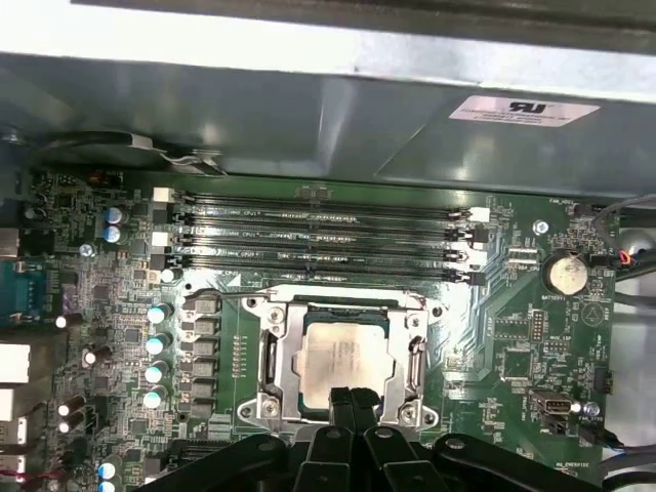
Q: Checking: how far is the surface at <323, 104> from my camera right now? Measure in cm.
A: 10.5 cm
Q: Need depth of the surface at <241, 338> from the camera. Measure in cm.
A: 20.4 cm
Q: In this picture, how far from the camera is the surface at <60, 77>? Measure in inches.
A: 3.9 in
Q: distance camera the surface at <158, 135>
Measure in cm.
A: 15.5 cm
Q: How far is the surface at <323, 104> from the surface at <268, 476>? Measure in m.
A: 0.095 m
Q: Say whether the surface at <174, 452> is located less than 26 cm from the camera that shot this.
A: yes
